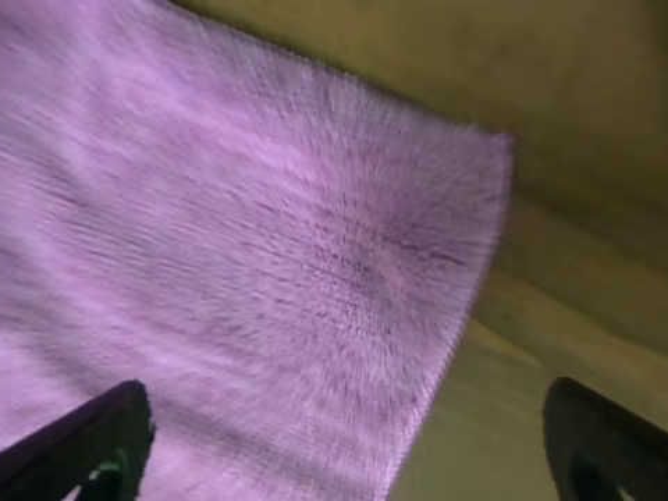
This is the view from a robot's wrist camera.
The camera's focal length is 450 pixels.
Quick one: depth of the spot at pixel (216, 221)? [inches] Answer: 6.2 inches
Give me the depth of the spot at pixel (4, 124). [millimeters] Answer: 165 millimeters
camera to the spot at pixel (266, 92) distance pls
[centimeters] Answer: 15.2 centimeters
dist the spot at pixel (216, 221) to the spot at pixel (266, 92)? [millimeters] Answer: 47 millimeters
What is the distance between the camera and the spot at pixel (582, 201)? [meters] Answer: 0.144 meters
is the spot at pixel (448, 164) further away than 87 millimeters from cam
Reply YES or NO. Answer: YES
